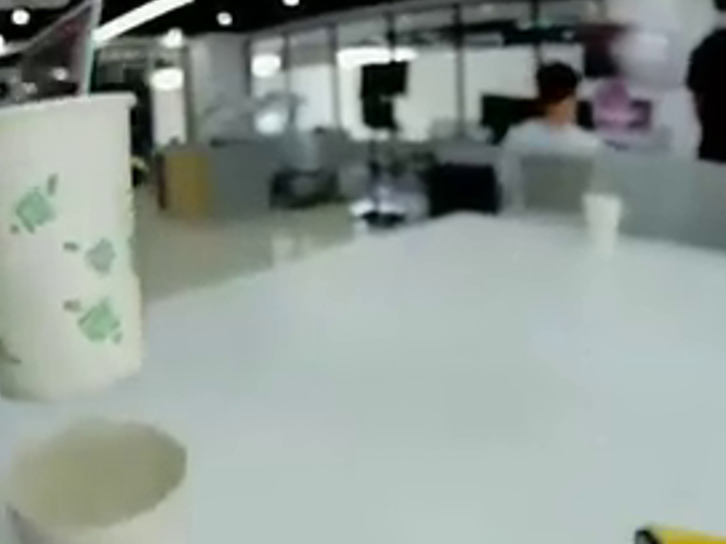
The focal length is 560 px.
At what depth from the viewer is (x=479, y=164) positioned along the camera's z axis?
4572 mm

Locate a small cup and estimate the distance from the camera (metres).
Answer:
(601,212), 0.931 metres

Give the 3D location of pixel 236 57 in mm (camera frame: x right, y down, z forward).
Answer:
(-1358, -2393, 5845)

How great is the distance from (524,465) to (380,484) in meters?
0.101

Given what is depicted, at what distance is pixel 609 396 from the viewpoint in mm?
451

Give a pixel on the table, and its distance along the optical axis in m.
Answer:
(540, 409), 0.436 m

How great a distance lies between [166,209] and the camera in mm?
5571

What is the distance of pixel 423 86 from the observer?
19.181ft

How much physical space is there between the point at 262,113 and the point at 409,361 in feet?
18.659

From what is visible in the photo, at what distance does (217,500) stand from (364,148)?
5763 millimetres

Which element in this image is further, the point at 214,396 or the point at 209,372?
the point at 209,372

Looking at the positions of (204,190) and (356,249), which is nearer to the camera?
(356,249)

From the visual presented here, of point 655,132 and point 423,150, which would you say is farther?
point 423,150

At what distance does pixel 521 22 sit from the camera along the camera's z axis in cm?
523.7

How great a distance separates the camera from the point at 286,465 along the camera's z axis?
36.8 cm

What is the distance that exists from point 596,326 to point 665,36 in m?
2.822

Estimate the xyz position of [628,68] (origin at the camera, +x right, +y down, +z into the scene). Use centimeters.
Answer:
(148.7, -111.6, 274.3)

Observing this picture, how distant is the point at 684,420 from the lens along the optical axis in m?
0.400

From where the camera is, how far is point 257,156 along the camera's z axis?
564.5 cm
